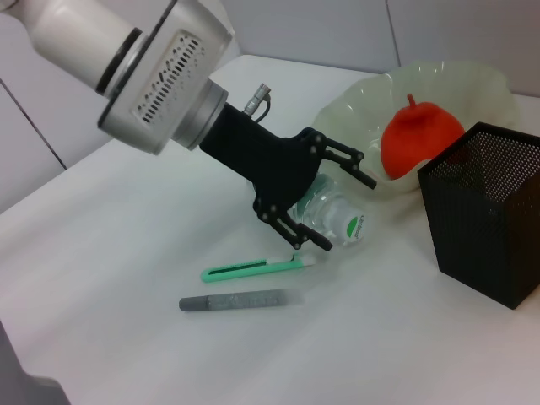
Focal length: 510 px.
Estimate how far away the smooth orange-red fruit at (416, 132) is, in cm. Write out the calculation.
True size ≈ 8.2 cm
Opposite edges: (383, 167), (441, 108)
Size in pixels = sqrt((441 - 383)^2 + (167 - 108)^2) = 83 px
Distance from the camera = focal length * true size / size in pixels = 510 * 8.2 / 83 = 50.4 cm
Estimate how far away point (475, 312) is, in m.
0.401
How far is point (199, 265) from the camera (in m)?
0.567
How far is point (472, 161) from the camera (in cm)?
41.3
